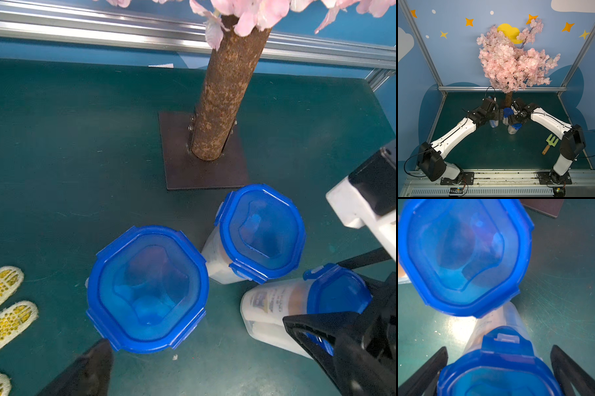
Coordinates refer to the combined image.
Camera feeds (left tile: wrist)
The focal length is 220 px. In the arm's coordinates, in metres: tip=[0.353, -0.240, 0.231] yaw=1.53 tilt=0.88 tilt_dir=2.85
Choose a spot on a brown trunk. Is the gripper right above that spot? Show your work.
Brown trunk: pixel (228, 89)
Spot straight below the gripper: (191, 328)
Gap right in the picture ~ 0.031 m
Gap up in the picture ~ 0.227 m
Picture right, in the arm's axes = (cos(yaw), sin(yaw)) = (cos(1.53), sin(1.53)) = (0.041, 0.999)
Picture up, in the arm's axes = (-sin(yaw), cos(yaw)) = (-0.999, 0.041)
Move = gap right * picture right + gap up * picture up = 0.031 * (0.041, 0.999) + 0.227 * (-0.999, 0.041) = (-0.226, 0.040) m
Target = tip + move = (0.353, -0.240) + (-0.226, 0.040) = (0.127, -0.200) m
Length of the move = sqrt((-0.226)**2 + 0.040**2) = 0.230 m
Lined up (within 0.02 m)? 0.230 >= 0.02, so no
